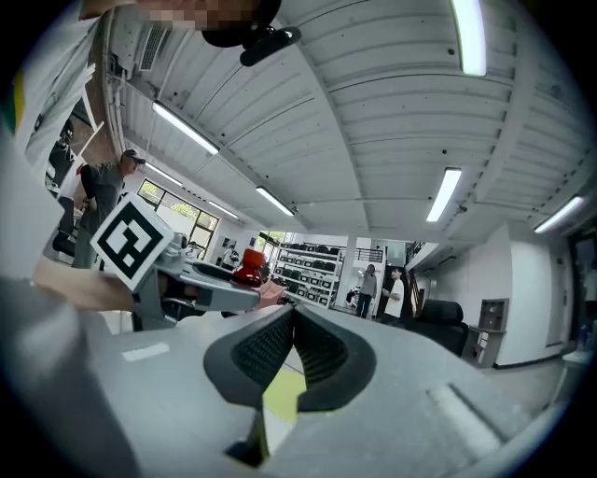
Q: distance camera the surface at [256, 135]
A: Approximately 176.9 cm.
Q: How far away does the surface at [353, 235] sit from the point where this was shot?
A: Approximately 365.8 cm.
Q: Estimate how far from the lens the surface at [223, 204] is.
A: Approximately 441.0 cm.
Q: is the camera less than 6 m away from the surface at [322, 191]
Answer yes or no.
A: Yes.
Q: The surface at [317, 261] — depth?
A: Approximately 348.0 cm.
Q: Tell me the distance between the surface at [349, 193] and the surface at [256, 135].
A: Approximately 186.7 cm.
